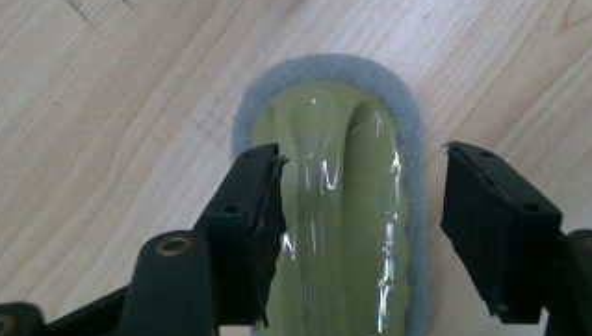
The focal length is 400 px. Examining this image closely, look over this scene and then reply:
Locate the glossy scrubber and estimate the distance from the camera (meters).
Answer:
(338, 227), 0.126 meters

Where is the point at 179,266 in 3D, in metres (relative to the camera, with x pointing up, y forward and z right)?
(-0.016, 0.067, -0.019)

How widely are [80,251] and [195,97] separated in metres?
0.097

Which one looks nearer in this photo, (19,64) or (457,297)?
(457,297)

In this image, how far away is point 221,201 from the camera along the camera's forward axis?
0.080 m

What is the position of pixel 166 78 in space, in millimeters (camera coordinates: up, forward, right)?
(44, 199, -63)

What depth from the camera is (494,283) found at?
0.252ft

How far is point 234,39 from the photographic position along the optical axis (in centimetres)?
19.2

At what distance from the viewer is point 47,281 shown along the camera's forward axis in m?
0.214

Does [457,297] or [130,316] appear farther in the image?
[457,297]

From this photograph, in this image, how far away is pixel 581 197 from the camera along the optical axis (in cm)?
15.9

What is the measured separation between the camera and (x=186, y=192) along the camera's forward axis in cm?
19.7

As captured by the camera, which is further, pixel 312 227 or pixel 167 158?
pixel 167 158

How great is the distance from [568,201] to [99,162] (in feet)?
0.711

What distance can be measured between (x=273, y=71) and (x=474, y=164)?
0.116 m

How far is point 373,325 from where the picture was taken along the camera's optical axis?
14.6cm

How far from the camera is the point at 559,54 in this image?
159mm

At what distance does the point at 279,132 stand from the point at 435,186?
7.7 cm
